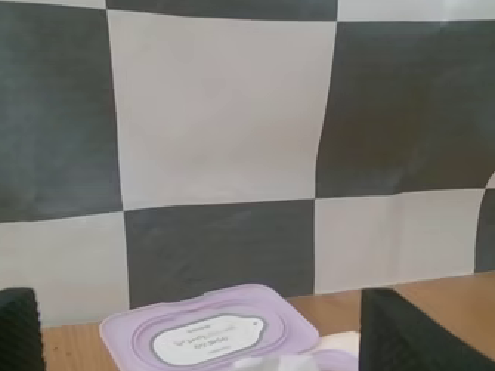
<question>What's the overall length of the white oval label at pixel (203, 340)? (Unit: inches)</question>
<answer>Around 2.5 inches.</answer>
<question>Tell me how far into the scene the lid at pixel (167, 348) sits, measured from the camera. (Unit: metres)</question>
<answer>Around 0.296 metres.</answer>
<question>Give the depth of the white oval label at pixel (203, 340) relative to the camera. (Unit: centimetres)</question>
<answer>Around 30.7 centimetres.</answer>
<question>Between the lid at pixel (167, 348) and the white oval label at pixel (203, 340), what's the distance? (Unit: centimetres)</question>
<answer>Around 2.0 centimetres.</answer>
